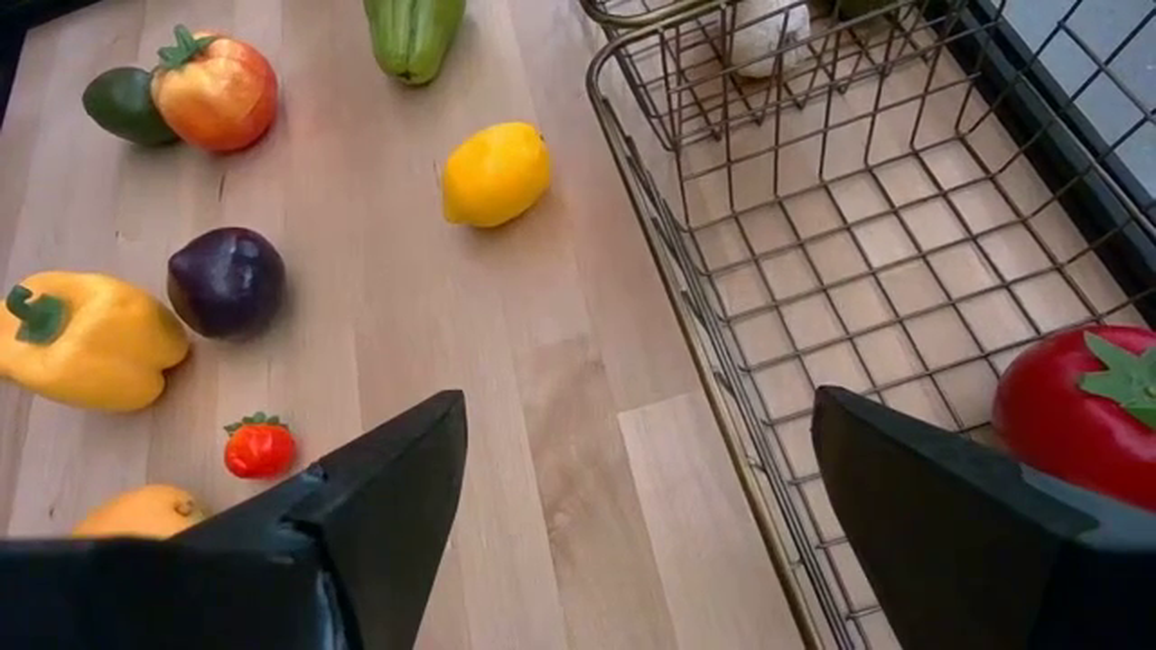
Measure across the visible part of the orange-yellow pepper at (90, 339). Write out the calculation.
True span ≈ 7.1 cm
Endpoints: (70, 403), (111, 279)
Span in the image = √((111 - 70)² + (403 - 279)²) = 131 px
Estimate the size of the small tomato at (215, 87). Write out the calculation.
True span ≈ 7.9 cm
Endpoints: (200, 146), (229, 38)
Span in the image = √((229 - 200)² + (146 - 38)²) = 112 px
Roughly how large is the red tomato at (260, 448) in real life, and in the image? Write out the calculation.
True span ≈ 3.4 cm
Endpoints: (260, 414), (260, 477)
Span in the image = 477 - 414 = 63 px
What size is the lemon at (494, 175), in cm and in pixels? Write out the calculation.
True span ≈ 6.0 cm
Endpoints: (443, 175), (550, 175)
Span in the image = 550 - 443 = 107 px
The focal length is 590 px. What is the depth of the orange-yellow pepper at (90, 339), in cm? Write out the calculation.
Depth = focal length · true span / span in the image = 590 · 7.1 / 131 = 32.0 cm
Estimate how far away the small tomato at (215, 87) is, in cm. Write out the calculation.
Depth = focal length · true span / span in the image = 590 · 7.9 / 112 = 41.6 cm
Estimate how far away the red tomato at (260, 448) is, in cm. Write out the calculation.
Depth = focal length · true span / span in the image = 590 · 3.4 / 63 = 31.8 cm
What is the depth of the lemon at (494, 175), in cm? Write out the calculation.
Depth = focal length · true span / span in the image = 590 · 6.0 / 107 = 33.1 cm
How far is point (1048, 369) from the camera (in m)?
0.226
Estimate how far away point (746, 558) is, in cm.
26.5
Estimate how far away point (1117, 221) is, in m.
0.272
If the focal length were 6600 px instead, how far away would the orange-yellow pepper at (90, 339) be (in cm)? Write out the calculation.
Depth = focal length · true span / span in the image = 6600 · 7.1 / 131 = 357.7 cm
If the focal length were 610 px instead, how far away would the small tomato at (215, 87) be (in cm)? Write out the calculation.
Depth = focal length · true span / span in the image = 610 · 7.9 / 112 = 43.0 cm
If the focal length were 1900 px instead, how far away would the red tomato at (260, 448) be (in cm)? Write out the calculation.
Depth = focal length · true span / span in the image = 1900 · 3.4 / 63 = 102.5 cm
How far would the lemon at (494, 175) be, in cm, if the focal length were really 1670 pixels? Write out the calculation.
Depth = focal length · true span / span in the image = 1670 · 6.0 / 107 = 93.6 cm
